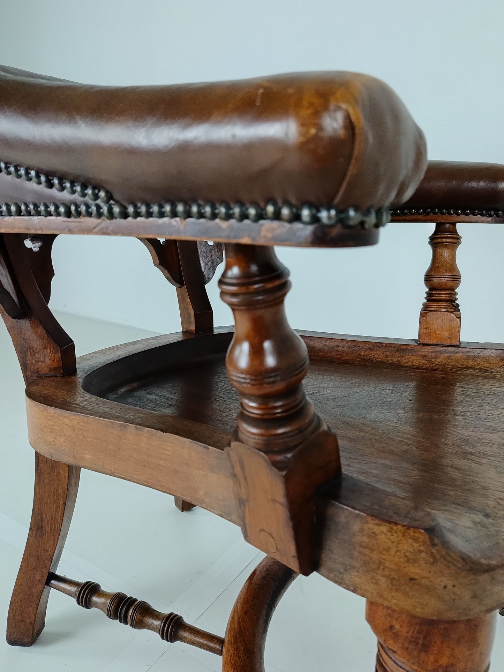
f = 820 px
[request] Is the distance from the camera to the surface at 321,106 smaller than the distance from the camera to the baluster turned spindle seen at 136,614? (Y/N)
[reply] Y
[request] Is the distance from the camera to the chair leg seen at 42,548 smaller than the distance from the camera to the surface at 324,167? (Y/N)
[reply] N
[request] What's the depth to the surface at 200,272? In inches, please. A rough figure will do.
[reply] 67 in
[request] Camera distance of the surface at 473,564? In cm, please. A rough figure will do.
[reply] 92 cm
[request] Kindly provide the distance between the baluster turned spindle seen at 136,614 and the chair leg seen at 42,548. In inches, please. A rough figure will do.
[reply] 9 in
